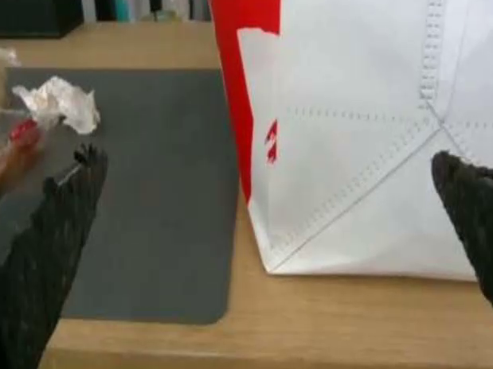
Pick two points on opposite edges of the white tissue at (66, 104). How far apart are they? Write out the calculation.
True span ≈ 10.2 cm
Opposite edges: (13, 87), (99, 115)
Span in the image = √((99 - 13)² + (115 - 87)²) = 90 px
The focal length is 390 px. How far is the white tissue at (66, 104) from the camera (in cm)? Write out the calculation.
Distance from the camera = focal length × true span / span in the image = 390 × 10.2 / 90 = 44.2 cm
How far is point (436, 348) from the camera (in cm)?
23.6
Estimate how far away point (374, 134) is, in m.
0.242
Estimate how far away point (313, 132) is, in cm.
25.0
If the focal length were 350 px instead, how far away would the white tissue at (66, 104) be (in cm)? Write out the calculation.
Distance from the camera = focal length × true span / span in the image = 350 × 10.2 / 90 = 39.7 cm
